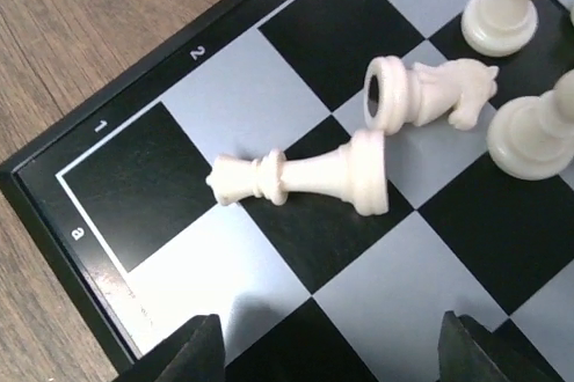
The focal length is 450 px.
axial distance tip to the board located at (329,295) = 0.5 inches
